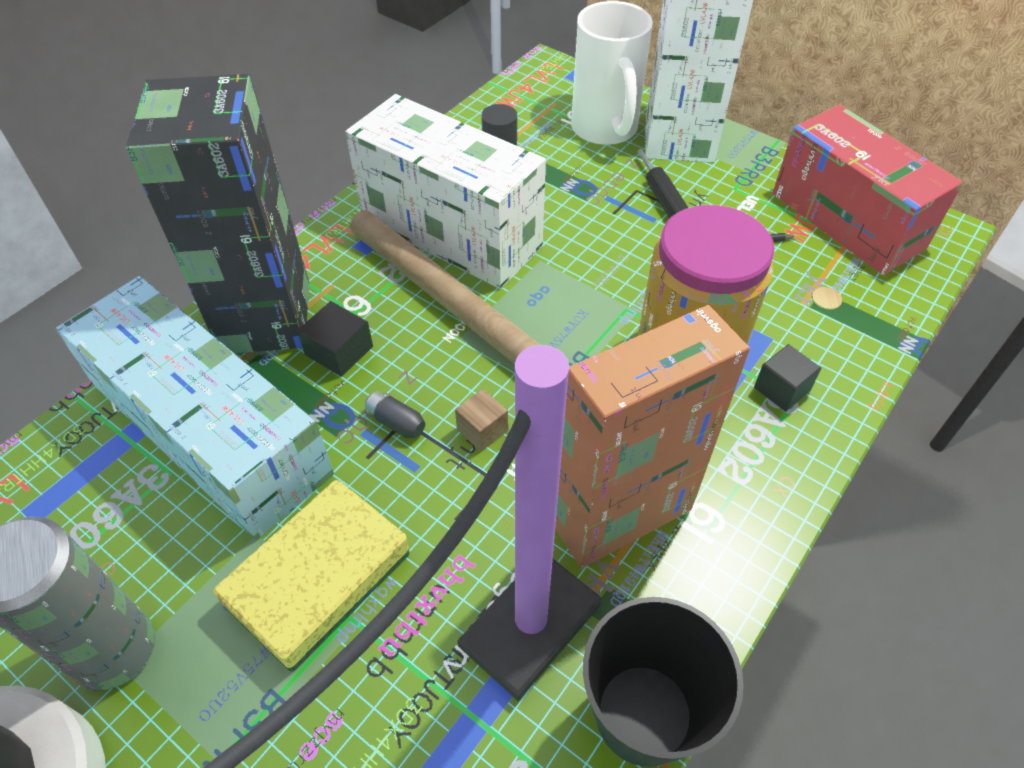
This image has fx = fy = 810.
Operator: Find the depth of the box seen at (200, 404). Tell me briefly.
Robot: 55.1 cm or so.
Operator: how about the spot at (499, 551), is it farther than 100 cm from the camera
Robot: no
Operator: Distance of the spot at (573, 684) from the lens? Tell me briefly.
Robot: 50.6 cm.
Operator: How far does the spot at (258, 466) lie from the point of view of this shot? Tell me briefly.
Robot: Estimated at 52.2 cm.
